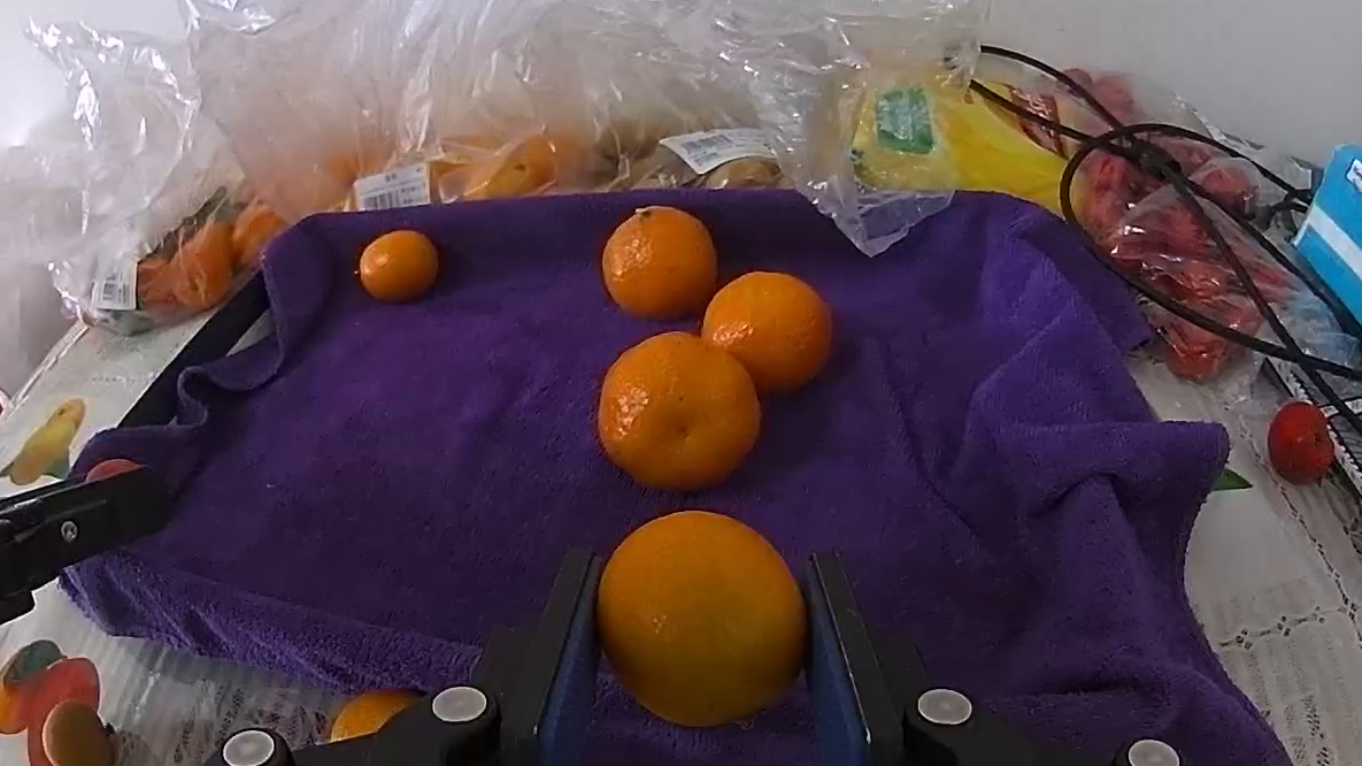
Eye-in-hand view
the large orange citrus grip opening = 1.2 in.
